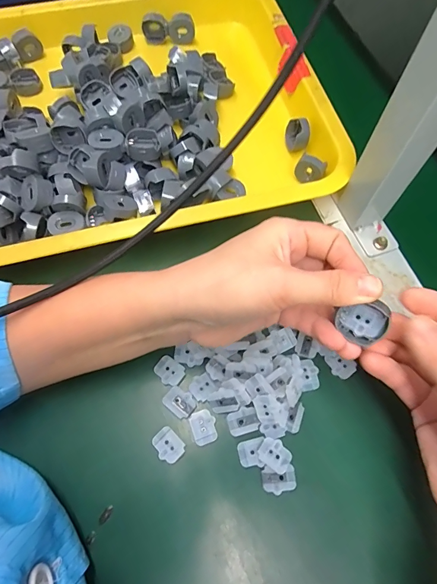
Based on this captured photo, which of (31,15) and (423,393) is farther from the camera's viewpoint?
(31,15)

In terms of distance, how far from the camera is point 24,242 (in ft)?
0.879

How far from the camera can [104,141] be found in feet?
0.979

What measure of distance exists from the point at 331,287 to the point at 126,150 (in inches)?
8.26

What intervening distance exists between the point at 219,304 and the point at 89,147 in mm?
187

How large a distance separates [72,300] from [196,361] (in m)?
0.098

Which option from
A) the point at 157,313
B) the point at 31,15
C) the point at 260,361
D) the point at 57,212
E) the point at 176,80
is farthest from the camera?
the point at 31,15

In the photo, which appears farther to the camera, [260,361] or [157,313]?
[260,361]

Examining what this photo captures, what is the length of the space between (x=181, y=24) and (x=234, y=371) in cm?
37.1

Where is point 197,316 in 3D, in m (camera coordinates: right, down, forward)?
(-0.011, 0.013, 0.198)

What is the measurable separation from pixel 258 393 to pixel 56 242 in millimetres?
182

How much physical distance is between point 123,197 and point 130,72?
0.458 feet

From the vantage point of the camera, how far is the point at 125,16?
392 mm

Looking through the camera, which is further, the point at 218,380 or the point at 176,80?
the point at 176,80

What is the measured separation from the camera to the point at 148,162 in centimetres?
30.4

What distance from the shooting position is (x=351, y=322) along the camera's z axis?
20.6 cm

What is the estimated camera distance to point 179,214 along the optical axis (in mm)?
278

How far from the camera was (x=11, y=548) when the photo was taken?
16.9 centimetres

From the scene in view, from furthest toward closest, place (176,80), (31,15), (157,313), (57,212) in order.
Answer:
1. (31,15)
2. (176,80)
3. (57,212)
4. (157,313)

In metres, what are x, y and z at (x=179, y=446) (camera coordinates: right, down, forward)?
(-0.026, 0.103, 0.243)

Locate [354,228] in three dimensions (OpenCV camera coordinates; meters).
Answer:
(0.118, -0.055, 0.315)

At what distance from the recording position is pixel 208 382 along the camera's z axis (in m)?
0.259

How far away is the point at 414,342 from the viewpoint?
18.5 cm
